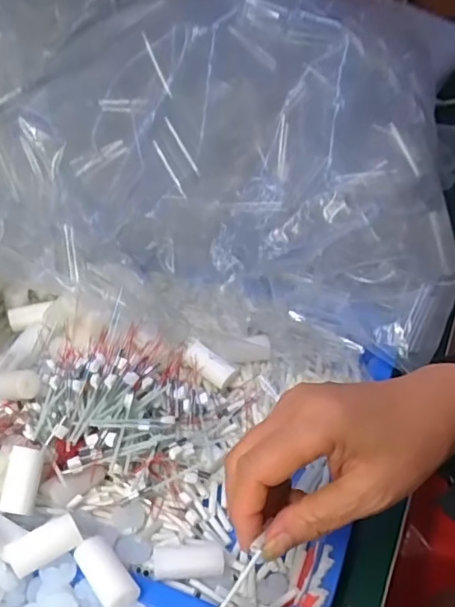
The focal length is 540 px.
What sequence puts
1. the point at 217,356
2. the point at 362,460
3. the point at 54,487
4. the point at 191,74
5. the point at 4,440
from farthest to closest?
the point at 191,74
the point at 217,356
the point at 4,440
the point at 54,487
the point at 362,460

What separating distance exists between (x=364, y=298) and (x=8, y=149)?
301mm

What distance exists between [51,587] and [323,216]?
0.314m

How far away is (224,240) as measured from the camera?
424mm

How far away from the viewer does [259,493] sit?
0.792ft

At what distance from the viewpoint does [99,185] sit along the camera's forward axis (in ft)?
1.525

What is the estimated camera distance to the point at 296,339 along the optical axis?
0.444 metres

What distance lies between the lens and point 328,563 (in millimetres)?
288

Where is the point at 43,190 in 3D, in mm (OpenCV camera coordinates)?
(-144, -83, 439)

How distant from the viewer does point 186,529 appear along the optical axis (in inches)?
13.00

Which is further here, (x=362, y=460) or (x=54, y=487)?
(x=54, y=487)

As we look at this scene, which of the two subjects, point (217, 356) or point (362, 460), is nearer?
point (362, 460)

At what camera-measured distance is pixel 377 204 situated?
43.3 centimetres

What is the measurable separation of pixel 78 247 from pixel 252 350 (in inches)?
6.22

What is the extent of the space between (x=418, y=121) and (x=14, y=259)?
0.354 metres

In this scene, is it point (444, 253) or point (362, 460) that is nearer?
point (362, 460)

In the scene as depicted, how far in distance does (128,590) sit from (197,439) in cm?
12.1

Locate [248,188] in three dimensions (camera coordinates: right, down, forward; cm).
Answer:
(1.5, -8.4, 44.6)

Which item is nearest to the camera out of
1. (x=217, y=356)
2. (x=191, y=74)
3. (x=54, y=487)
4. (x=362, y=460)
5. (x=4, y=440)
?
(x=362, y=460)

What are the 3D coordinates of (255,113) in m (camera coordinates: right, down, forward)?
(0.022, -0.153, 0.500)

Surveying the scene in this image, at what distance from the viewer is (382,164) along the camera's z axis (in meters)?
0.470

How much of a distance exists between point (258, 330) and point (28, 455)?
213 mm

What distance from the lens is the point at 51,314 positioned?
43.9 centimetres
